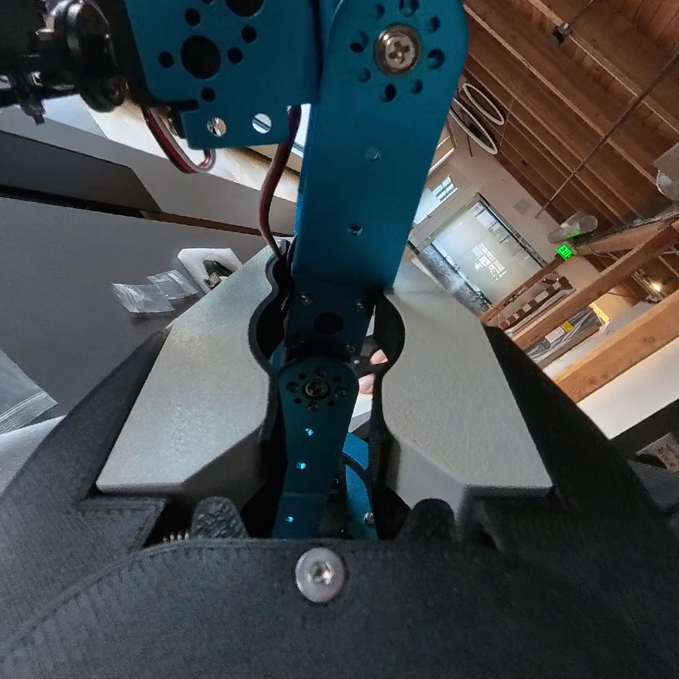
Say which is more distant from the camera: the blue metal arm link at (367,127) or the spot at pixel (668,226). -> When the blue metal arm link at (367,127) and the spot at pixel (668,226) are compared by camera distance, the farther is the spot at pixel (668,226).
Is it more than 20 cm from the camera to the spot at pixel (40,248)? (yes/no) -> yes
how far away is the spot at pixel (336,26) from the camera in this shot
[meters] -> In camera coordinates, the spot at pixel (336,26) has a depth of 0.066 m.
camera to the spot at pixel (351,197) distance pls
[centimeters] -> The spot at pixel (351,197) sits 8.9 cm from the camera.
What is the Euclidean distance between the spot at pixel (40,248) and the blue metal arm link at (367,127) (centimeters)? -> Taking depth into account, the spot at pixel (40,248) and the blue metal arm link at (367,127) are 43.1 cm apart.
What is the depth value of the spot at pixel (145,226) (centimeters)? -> In camera coordinates, the spot at pixel (145,226) has a depth of 54.4 cm.
